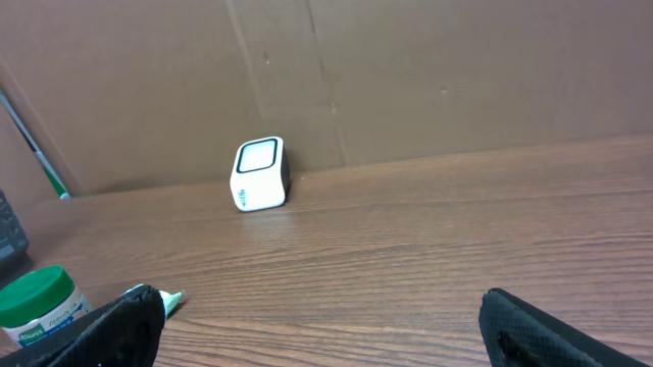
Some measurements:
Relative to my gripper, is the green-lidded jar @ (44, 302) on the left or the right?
To center on the green-lidded jar @ (44, 302), the arm must translate left.
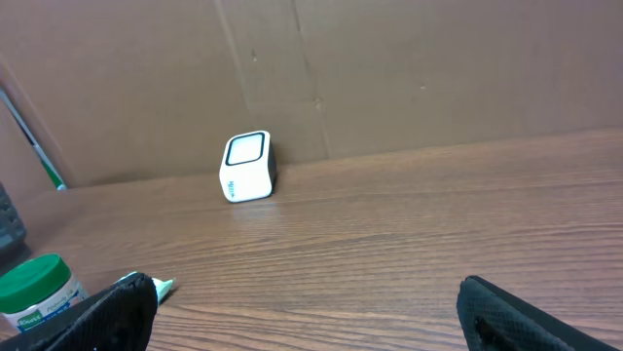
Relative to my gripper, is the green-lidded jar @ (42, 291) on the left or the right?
To center on the green-lidded jar @ (42, 291), the arm must translate left.
